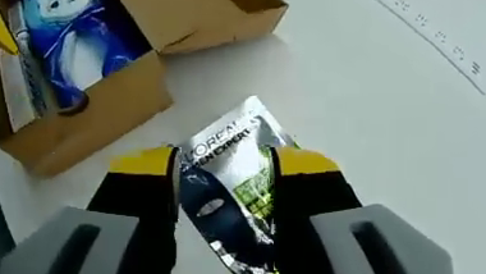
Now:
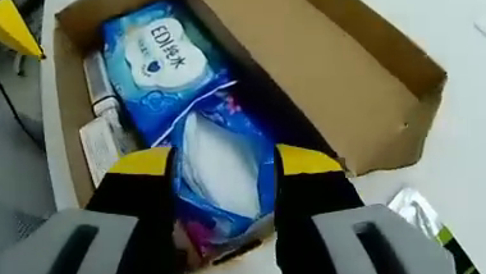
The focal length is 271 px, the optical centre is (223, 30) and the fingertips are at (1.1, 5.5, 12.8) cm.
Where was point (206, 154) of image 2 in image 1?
[76, 55]
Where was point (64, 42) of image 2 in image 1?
out of view
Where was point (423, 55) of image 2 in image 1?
out of view
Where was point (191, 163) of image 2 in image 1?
[66, 61]
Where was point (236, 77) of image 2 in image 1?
[104, 5]
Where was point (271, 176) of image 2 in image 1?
[113, 65]
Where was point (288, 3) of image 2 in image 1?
out of view
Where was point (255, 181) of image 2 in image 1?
[101, 69]
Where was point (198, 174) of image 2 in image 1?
[68, 67]
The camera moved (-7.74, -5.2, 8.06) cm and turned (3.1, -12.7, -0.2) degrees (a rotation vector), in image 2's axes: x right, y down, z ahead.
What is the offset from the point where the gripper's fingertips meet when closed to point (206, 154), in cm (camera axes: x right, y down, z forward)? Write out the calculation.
Same point in image 1: (76, 55)
Lens distortion: too large to triangulate
Depth ≈ 18.0 cm
Right of the camera ≈ -1.2 cm
Down from the camera ≈ 9.0 cm
From the fingertips = (right, down, depth) - fingertips = (-1.2, 9.0, 18.0) - (1.1, 5.5, 12.8) = (-2.3, 3.5, 5.2) cm
Between the fingers? no
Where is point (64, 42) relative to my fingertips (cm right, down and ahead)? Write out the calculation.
Same point in image 1: out of view, so can't triangulate
Depth ≈ 26.9 cm
Right of the camera ≈ -18.1 cm
Down from the camera ≈ 1.5 cm
From the fingertips = (right, down, depth) - fingertips = (-18.1, 1.5, 26.9) - (1.1, 5.5, 12.8) = (-19.2, -4.0, 14.1) cm
Between the fingers? no
